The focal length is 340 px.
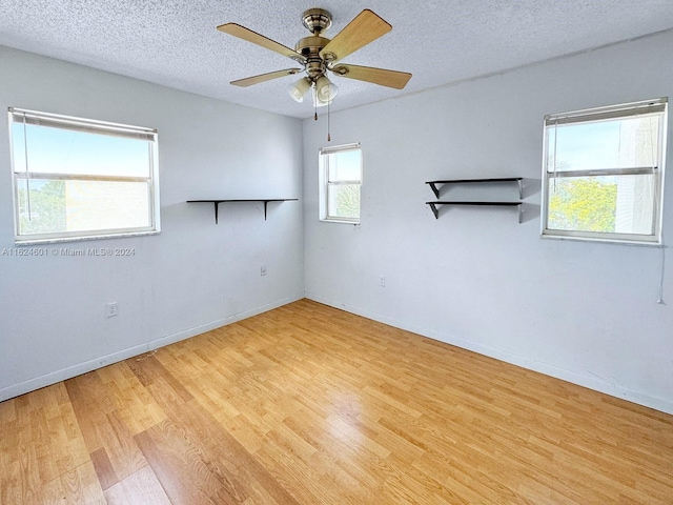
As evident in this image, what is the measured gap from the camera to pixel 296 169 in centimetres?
448

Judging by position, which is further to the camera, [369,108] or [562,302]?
[369,108]

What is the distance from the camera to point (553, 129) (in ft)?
8.54

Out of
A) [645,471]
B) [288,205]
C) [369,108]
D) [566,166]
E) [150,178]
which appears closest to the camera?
[645,471]

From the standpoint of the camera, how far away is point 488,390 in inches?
99.0

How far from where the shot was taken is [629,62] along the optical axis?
2242 millimetres

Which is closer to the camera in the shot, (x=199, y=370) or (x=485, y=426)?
(x=485, y=426)

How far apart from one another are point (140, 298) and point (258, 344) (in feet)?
3.82

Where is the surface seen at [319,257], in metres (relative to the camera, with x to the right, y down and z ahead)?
(-0.23, 0.06, 4.51)

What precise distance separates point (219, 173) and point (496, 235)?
284 centimetres

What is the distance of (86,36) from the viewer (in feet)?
7.07

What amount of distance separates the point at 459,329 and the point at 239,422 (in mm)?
2149

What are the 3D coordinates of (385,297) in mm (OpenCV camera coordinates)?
(559, 511, 3836)

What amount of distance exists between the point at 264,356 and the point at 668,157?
3.33 meters

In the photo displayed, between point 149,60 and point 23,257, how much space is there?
1718 millimetres

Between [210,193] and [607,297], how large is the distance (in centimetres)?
362

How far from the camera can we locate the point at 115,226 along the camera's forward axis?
2949 millimetres

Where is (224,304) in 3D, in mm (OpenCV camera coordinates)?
(-1264, 588, 3789)

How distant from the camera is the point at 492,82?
112 inches

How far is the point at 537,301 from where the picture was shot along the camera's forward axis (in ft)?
9.07

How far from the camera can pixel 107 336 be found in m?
2.89

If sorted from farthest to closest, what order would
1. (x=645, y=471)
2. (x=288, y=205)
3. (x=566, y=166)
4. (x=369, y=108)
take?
(x=288, y=205) > (x=369, y=108) > (x=566, y=166) > (x=645, y=471)

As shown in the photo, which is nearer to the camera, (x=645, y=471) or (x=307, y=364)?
(x=645, y=471)
